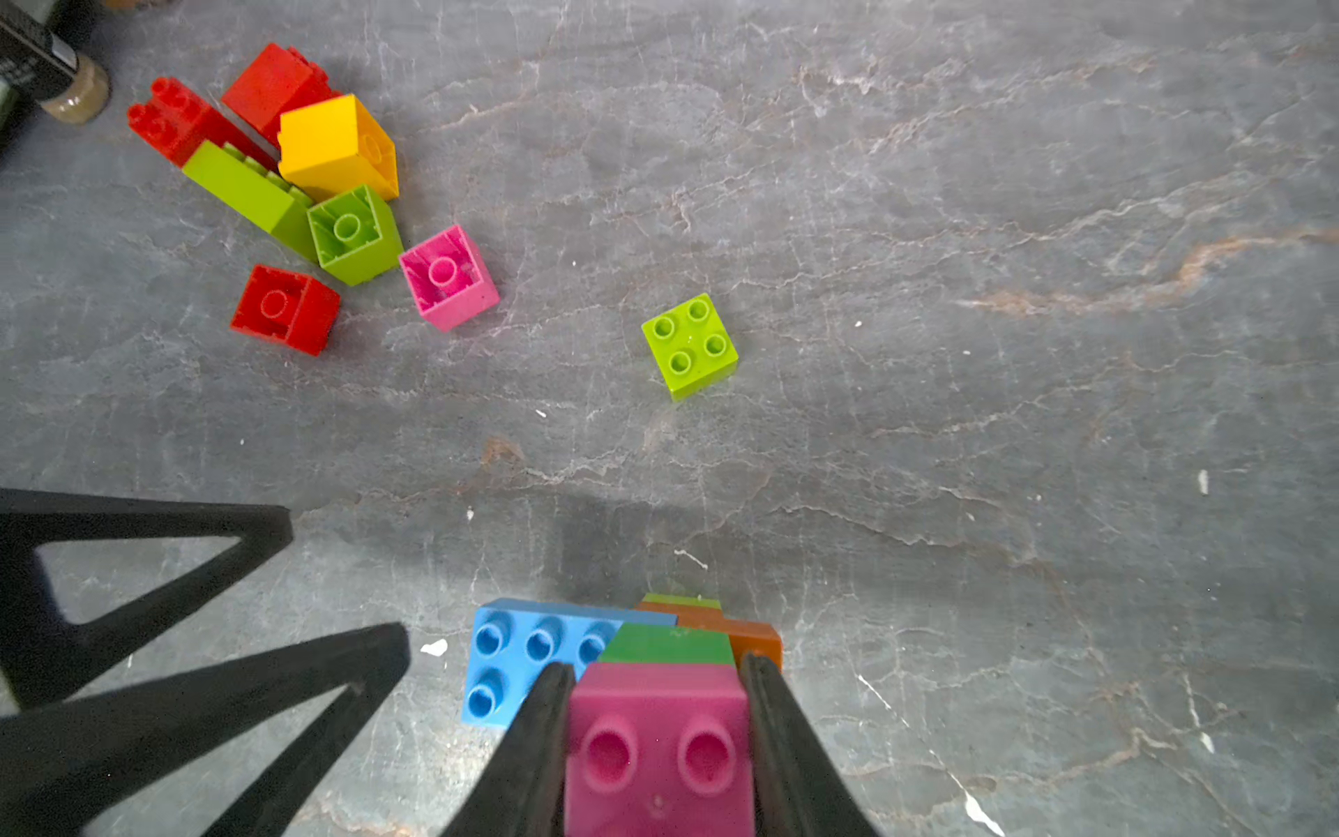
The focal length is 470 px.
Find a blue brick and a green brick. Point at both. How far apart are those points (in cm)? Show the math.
Blue brick: pixel (527, 635), depth ≈ 14.3 cm
Green brick: pixel (694, 353), depth ≈ 19.8 cm
Difference in the image plane ≈ 10.3 cm
Depth difference = 19.8 - 14.3 = 5.5 cm
Straight-line distance = sqrt(difference in the image plane^2 + depth difference^2) = sqrt(10.3^2 + 5.5^2) = 11.7 cm
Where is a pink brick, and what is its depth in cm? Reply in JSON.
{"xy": [453, 289], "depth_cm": 21.6}
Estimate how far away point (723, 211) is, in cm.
23.0
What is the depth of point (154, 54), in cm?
28.7
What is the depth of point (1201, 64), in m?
0.22
